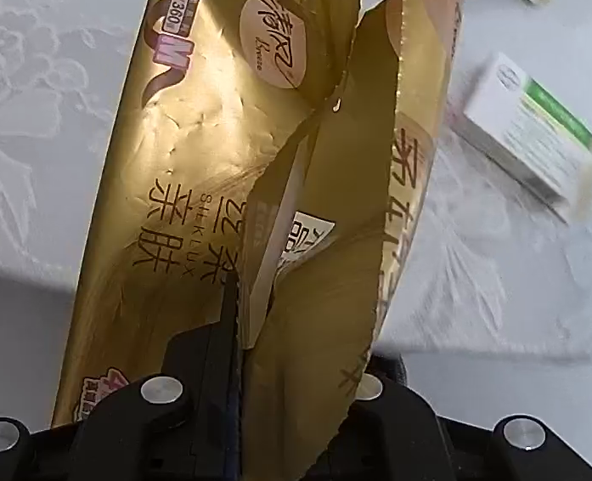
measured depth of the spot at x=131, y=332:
10.7cm.
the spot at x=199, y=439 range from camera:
7.3cm.
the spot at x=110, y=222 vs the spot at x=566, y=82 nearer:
The spot at x=110, y=222.
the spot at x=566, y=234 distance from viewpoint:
32.3cm.
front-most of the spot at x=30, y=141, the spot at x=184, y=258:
The spot at x=184, y=258.
